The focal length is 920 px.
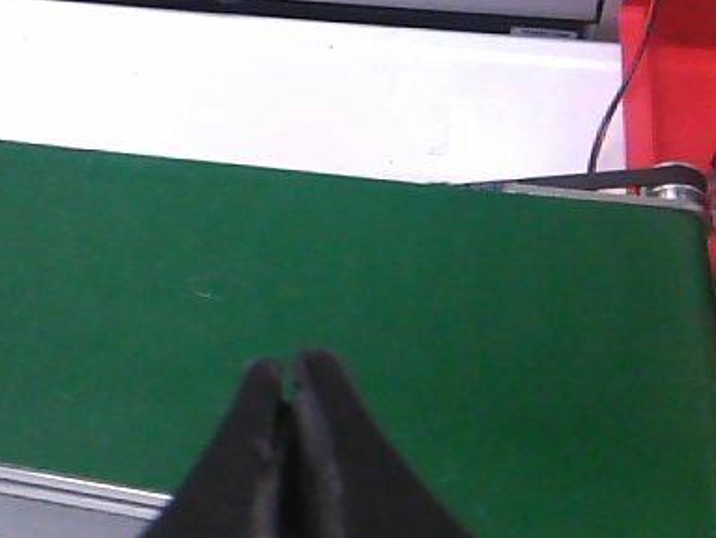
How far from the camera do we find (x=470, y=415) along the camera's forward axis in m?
0.320

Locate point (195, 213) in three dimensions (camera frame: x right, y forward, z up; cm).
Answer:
(-6.7, 37.6, 2.2)

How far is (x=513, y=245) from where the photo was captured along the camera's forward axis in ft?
1.191

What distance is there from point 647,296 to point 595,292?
0.059ft

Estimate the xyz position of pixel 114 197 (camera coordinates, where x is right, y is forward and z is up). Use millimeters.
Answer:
(-103, 382, 30)

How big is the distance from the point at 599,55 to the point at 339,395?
1.567ft

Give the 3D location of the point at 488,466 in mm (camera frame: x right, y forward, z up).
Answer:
(41, 309, -62)

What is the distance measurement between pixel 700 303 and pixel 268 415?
11.15 inches

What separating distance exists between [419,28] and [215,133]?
5.96 inches

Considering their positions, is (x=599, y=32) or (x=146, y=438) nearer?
(x=146, y=438)

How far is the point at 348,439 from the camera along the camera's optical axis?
9.1 cm

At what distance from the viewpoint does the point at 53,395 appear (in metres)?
0.325

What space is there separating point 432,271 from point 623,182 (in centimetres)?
9.3

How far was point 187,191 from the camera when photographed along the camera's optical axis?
383 millimetres

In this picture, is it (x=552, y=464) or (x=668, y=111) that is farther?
(x=668, y=111)

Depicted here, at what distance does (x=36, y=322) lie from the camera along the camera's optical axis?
344mm

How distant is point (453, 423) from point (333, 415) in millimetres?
227

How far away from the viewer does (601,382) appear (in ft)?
1.074

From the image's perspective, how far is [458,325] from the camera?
0.342 m

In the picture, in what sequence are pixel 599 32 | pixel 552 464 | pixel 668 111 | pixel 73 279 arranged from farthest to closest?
pixel 599 32
pixel 668 111
pixel 73 279
pixel 552 464

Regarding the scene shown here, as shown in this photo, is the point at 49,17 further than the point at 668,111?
Yes

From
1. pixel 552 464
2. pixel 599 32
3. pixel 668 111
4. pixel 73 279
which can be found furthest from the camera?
pixel 599 32

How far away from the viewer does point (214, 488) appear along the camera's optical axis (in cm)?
8.3
